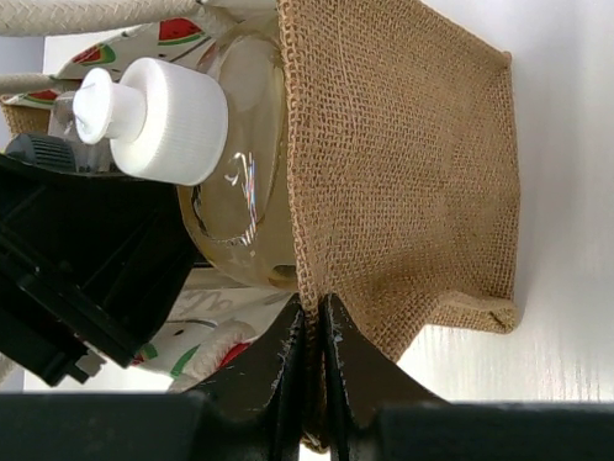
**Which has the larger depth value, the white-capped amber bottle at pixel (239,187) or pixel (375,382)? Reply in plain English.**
Of the two, the white-capped amber bottle at pixel (239,187) and pixel (375,382), the farther is the white-capped amber bottle at pixel (239,187).

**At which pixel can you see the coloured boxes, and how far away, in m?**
I don't see the coloured boxes anywhere in the frame.

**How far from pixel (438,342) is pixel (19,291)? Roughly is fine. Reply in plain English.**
The direct distance between pixel (19,291) and pixel (438,342) works out to 0.19 m.

